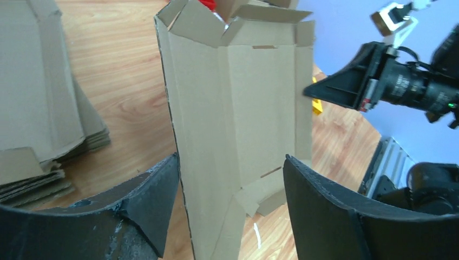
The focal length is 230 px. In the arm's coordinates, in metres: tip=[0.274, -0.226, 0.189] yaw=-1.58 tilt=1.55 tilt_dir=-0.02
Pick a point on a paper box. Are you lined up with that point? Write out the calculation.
Paper box: pixel (238, 69)
Where the gripper would land, going straight down: (201, 191)
Offset right in the image: about 0.033 m
Offset up in the image: about 0.172 m
Image right, in the arm's axes = (cos(yaw), sin(yaw)) = (cos(-1.58), sin(-1.58)) = (-0.009, -1.000)
Image up, in the arm's axes = (-sin(yaw), cos(yaw)) = (1.000, -0.009)
Move = offset right * image right + offset up * image up = 0.033 * (-0.009, -1.000) + 0.172 * (1.000, -0.009) = (0.172, -0.035) m
Target = tip + move = (0.274, -0.226) + (0.172, -0.035) = (0.446, -0.261) m
Distance to move = sqrt(0.172^2 + (-0.035)^2) = 0.176 m
Lined up (within 0.02 m)? 0.176 >= 0.02, so no
